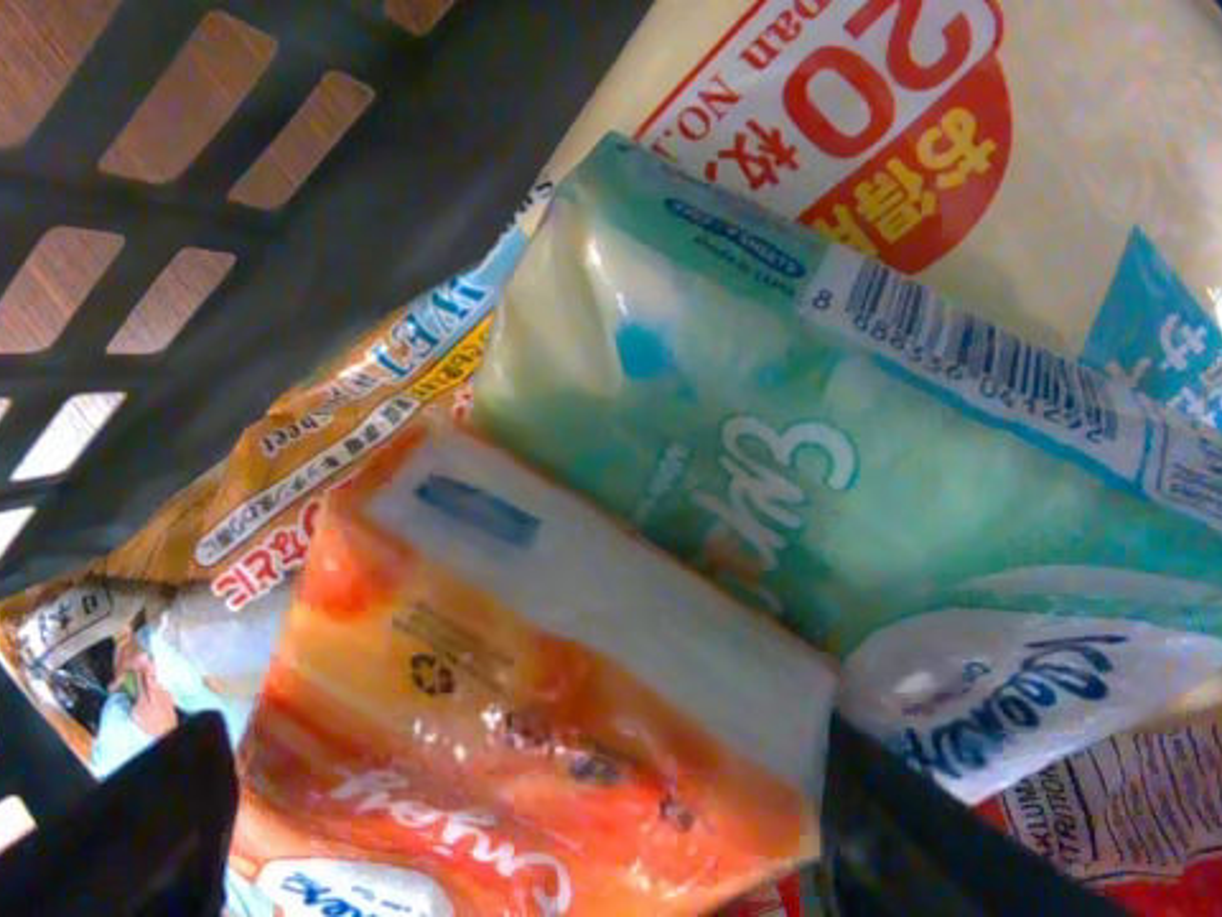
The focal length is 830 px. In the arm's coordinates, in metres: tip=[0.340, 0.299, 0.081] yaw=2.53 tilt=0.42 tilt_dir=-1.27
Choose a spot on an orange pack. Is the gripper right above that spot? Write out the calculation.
Orange pack: at (540, 666)
Where the gripper would land: (508, 752)
Offset right in the picture ~ 0.008 m
Offset up in the picture ~ 0.019 m
Picture right, in the arm's axes = (cos(yaw), sin(yaw)) = (cos(2.53), sin(2.53)) = (-0.819, 0.574)
Picture up, in the arm's axes = (-sin(yaw), cos(yaw)) = (-0.574, -0.819)
Move = offset right * picture right + offset up * picture up = 0.008 * (-0.819, 0.574) + 0.019 * (-0.574, -0.819) = (-0.017, -0.011) m
Goal = tip + move = (0.340, 0.299) + (-0.017, -0.011) = (0.323, 0.288) m
Length of the move = sqrt((-0.017)**2 + (-0.011)**2) = 0.02025 m
Lined up (within 0.02 m)? 0.02025 >= 0.02, so no
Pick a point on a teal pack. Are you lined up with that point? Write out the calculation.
Teal pack: at (849, 485)
Where the gripper would land: (508, 752)
Offset right in the picture ~ 0.033 m
Offset up in the picture ~ 0.034 m
Picture right, in the arm's axes = (cos(yaw), sin(yaw)) = (cos(2.53), sin(2.53)) = (-0.819, 0.574)
Picture up, in the arm's axes = (-sin(yaw), cos(yaw)) = (-0.574, -0.819)
Move = offset right * picture right + offset up * picture up = 0.033 * (-0.819, 0.574) + 0.034 * (-0.574, -0.819) = (-0.047, -0.009) m
Goal = tip + move = (0.340, 0.299) + (-0.047, -0.009) = (0.293, 0.290) m
Length of the move = sqrt((-0.047)**2 + (-0.009)**2) = 0.048 m
Lined up (within 0.02 m)? 0.048 >= 0.02, so no
